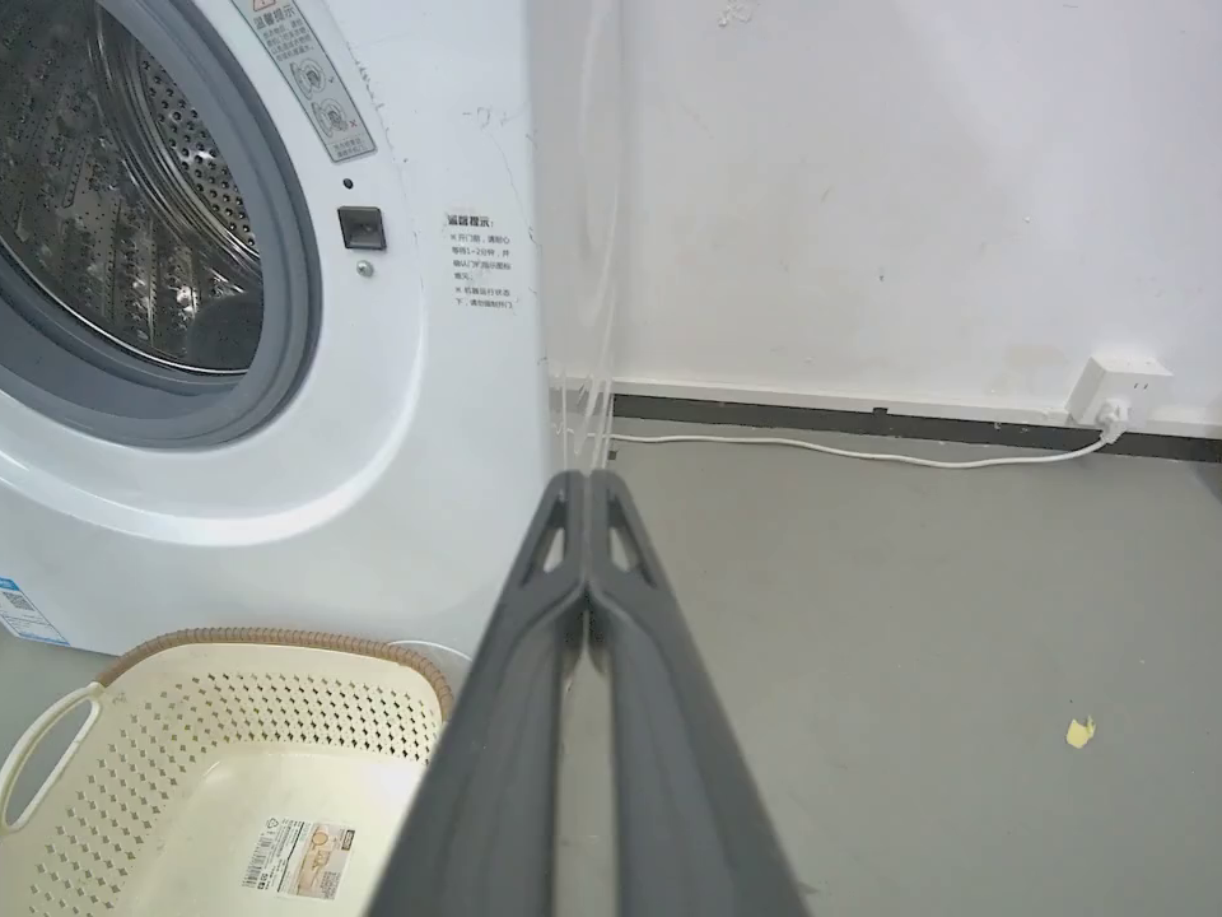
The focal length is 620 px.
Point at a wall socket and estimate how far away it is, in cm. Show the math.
Position in the image: (1130, 380)
Opposite edges: (1075, 388), (1167, 395)
Span in the image = √((1167 - 1075)² + (395 - 388)²) = 92 px
Real span ≈ 11.6 cm
Depth = focal length × real span / span in the image = 620 × 11.6 / 92 = 78.2 cm
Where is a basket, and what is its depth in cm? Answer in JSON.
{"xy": [220, 804], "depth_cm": 54.2}
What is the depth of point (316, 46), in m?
0.275
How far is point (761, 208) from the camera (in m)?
0.769
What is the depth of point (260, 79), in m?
0.289
